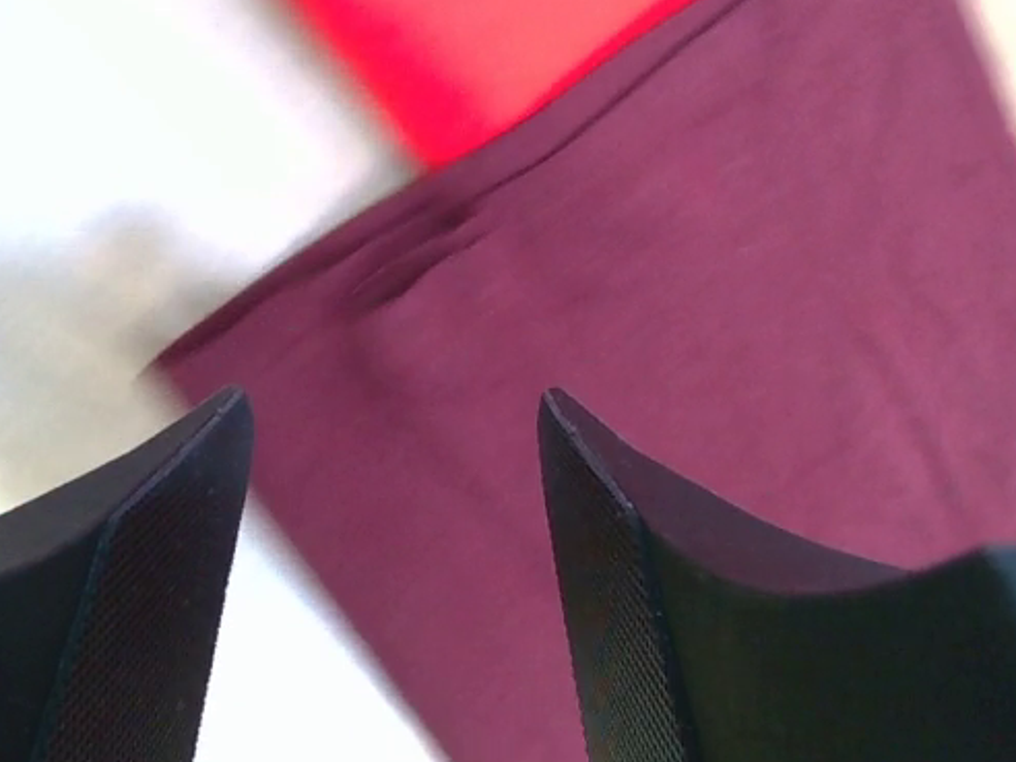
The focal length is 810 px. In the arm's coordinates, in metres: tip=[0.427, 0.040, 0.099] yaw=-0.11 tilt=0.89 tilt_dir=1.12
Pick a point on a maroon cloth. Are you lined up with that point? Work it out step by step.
Maroon cloth: pixel (771, 240)
Where the gripper would land if lowered straight down: (288, 362)
Error right in the image ≈ 0.171 m
Error up in the image ≈ 0.035 m
Image right, in the arm's axes = (cos(yaw), sin(yaw)) = (cos(-0.11), sin(-0.11)) = (0.994, -0.110)
Image up, in the arm's axes = (-sin(yaw), cos(yaw)) = (0.110, 0.994)
Move = error right × image right + error up × image up = 0.171 × (0.994, -0.110) + 0.035 × (0.110, 0.994) = (0.174, 0.016) m
New position = tip + move = (0.427, 0.040) + (0.174, 0.016) = (0.601, 0.056) m
Length of the move = √(0.174² + 0.016²) = 0.175 m
Lined up (within 0.02 m)? 0.175 ≥ 0.02, so no
